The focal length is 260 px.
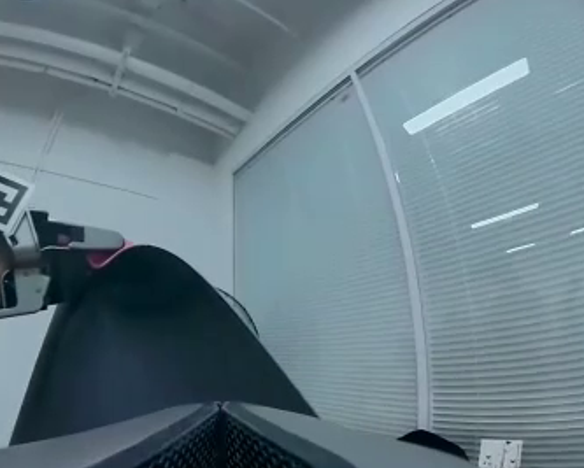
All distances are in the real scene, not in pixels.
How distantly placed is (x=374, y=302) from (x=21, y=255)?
3.217 feet

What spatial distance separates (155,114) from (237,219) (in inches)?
45.19

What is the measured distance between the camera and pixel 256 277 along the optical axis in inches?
56.61

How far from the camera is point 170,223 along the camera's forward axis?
1650mm

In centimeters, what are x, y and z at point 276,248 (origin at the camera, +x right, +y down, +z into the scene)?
(-8.1, 7.3, 138.4)

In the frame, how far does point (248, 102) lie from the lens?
1.947 m

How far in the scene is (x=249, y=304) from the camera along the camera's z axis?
1422 mm

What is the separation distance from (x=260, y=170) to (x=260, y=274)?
0.663 metres

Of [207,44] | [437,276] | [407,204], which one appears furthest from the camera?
[207,44]

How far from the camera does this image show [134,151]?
1.632 m

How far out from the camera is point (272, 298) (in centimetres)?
131.3

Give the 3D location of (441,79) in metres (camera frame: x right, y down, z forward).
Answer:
(0.584, -0.588, 0.940)

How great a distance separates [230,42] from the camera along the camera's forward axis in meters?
2.015

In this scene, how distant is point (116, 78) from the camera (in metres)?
1.286

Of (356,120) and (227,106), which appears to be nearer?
(356,120)

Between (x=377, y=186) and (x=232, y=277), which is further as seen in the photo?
(x=232, y=277)

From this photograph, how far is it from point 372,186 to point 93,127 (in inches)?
70.69

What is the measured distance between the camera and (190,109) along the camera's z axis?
66.91 inches

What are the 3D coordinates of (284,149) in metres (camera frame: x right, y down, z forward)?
(-0.030, -0.484, 1.524)

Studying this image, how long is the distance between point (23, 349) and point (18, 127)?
4.608 feet

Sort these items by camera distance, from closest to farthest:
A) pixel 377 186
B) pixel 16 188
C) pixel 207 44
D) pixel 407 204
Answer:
pixel 16 188
pixel 407 204
pixel 377 186
pixel 207 44

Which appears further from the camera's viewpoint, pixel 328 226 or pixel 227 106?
pixel 227 106

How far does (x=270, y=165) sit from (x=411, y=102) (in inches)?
33.06
